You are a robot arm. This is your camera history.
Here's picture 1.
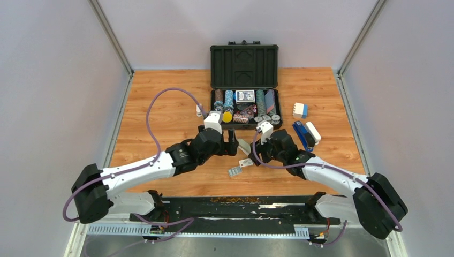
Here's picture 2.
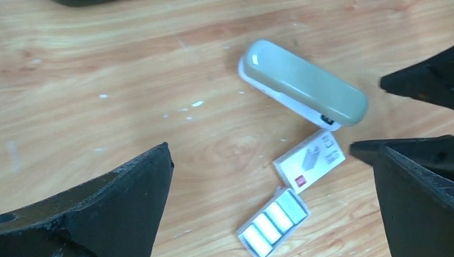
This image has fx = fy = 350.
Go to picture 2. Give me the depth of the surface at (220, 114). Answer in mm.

296 mm

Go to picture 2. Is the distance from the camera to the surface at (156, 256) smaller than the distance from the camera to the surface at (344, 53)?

Yep

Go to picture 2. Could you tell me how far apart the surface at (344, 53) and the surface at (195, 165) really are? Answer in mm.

172 mm

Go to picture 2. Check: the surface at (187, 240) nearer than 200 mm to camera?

Nope

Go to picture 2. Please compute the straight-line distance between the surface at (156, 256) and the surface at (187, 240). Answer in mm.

24 mm

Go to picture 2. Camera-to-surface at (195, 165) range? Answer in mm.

289 mm

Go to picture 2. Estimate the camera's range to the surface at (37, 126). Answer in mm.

270 mm

